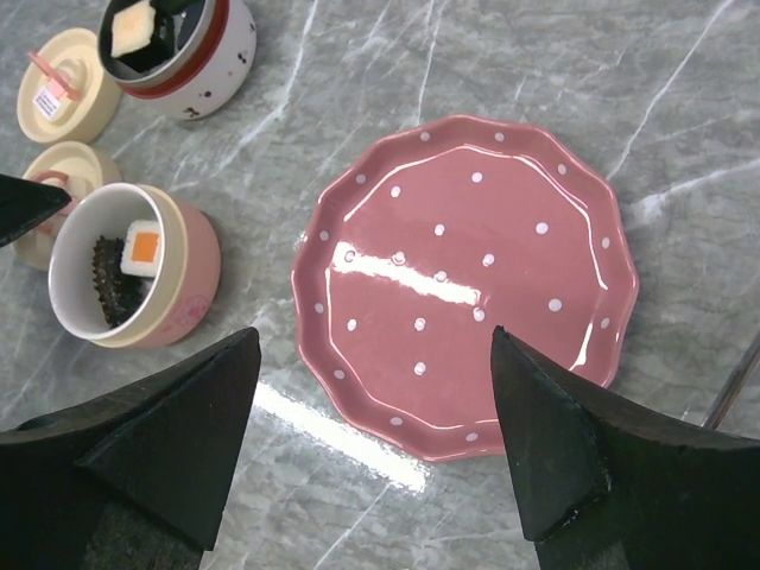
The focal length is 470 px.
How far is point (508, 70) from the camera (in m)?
0.296
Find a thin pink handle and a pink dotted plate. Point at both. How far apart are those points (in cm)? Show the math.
Thin pink handle: pixel (45, 68), depth: about 43.2 cm
Pink dotted plate: pixel (468, 226), depth: about 27.7 cm
Difference across the image: about 40.4 cm
Depth difference = 43.2 - 27.7 = 15.5 cm
Total distance = sqrt(difference across the image^2 + depth difference^2) = sqrt(40.4^2 + 15.5^2) = 43.3 cm
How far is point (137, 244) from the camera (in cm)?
33.2
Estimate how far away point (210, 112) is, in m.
0.374
